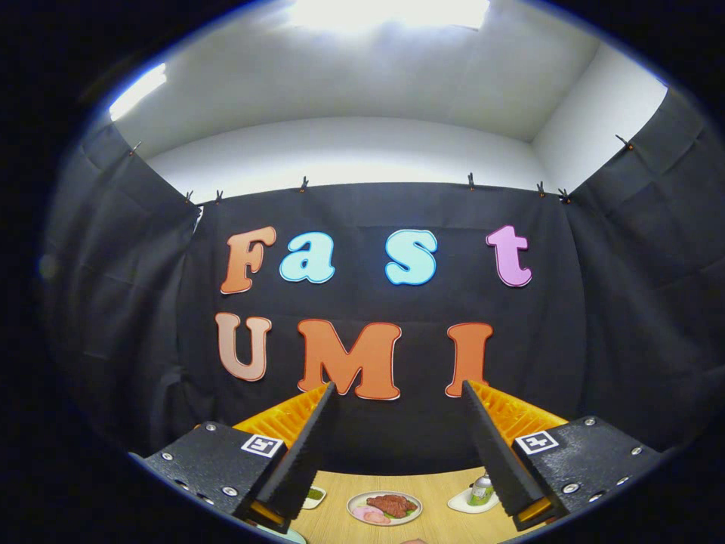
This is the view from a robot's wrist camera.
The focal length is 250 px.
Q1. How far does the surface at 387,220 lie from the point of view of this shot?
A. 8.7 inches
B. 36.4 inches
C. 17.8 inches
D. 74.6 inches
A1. B.

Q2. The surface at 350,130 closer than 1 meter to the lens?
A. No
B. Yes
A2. A.

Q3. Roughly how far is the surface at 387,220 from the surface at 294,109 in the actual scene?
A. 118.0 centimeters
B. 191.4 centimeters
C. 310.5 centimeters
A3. B.

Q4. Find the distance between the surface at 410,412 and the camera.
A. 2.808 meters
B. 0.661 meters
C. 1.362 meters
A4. B.

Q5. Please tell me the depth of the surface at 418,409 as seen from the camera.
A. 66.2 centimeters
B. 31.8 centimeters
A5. A.

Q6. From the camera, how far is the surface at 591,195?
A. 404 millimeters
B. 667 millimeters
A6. B.

